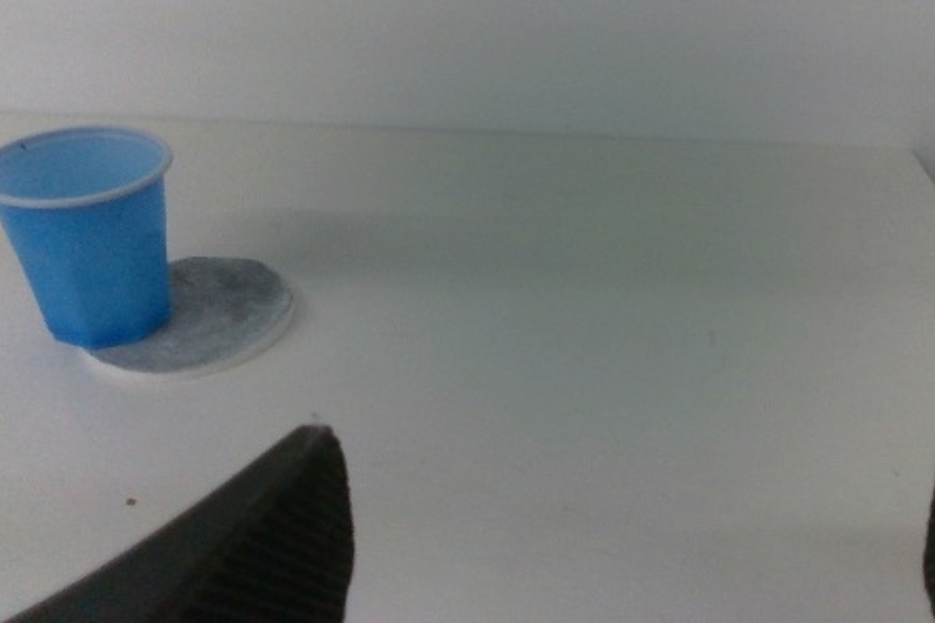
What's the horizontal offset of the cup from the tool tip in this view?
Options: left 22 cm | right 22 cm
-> left 22 cm
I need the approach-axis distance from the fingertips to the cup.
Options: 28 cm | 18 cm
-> 28 cm
